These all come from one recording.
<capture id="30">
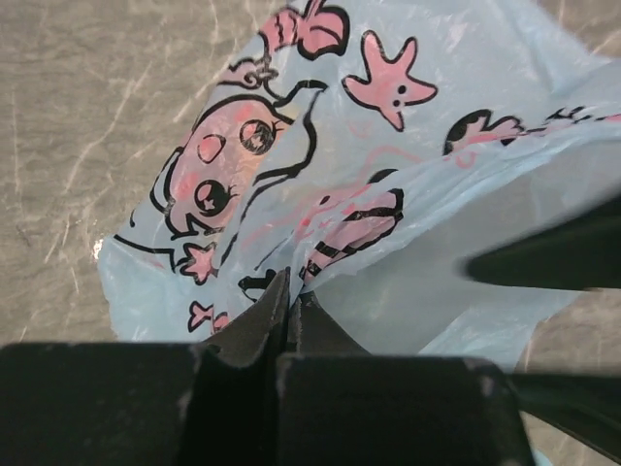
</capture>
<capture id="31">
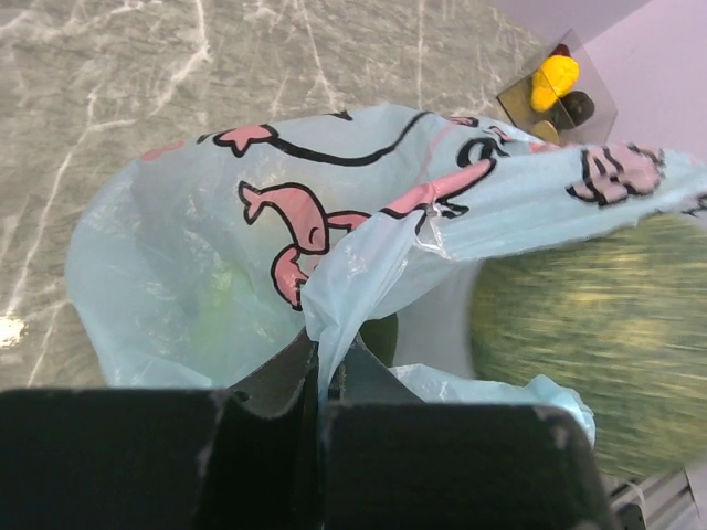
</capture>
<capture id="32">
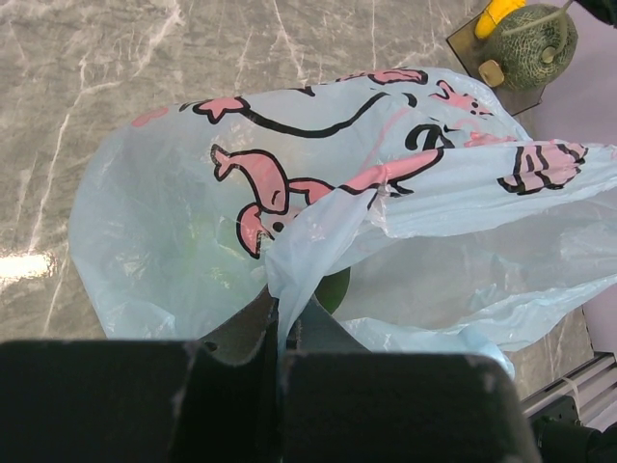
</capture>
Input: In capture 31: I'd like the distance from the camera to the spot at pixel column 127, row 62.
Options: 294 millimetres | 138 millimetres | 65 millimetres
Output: 294 millimetres
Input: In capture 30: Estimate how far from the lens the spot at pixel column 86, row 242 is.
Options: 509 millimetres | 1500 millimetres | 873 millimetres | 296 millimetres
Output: 296 millimetres
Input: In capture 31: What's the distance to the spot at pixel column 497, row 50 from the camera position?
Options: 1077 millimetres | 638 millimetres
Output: 638 millimetres
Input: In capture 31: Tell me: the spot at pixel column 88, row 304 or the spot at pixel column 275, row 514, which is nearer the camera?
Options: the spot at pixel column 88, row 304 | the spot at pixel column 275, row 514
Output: the spot at pixel column 275, row 514
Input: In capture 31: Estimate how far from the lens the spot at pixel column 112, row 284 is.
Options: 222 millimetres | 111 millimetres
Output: 222 millimetres
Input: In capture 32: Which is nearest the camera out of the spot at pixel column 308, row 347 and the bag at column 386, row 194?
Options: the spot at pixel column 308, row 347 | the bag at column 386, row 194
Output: the spot at pixel column 308, row 347
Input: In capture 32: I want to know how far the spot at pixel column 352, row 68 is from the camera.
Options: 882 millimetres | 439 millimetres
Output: 439 millimetres
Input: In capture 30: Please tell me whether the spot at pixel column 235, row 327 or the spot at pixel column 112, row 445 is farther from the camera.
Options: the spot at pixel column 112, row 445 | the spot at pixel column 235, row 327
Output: the spot at pixel column 235, row 327
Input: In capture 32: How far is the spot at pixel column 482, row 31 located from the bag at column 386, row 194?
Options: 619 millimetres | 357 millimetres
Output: 619 millimetres
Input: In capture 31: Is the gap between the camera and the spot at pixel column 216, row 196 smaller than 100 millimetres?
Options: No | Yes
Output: No
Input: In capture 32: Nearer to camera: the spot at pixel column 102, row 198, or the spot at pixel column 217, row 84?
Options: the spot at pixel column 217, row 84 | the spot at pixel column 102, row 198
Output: the spot at pixel column 102, row 198
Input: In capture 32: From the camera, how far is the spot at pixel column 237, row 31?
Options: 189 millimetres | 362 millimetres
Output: 362 millimetres
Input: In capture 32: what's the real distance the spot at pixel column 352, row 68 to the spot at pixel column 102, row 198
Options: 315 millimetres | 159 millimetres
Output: 315 millimetres
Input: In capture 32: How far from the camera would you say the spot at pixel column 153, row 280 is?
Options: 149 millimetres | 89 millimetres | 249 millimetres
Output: 249 millimetres
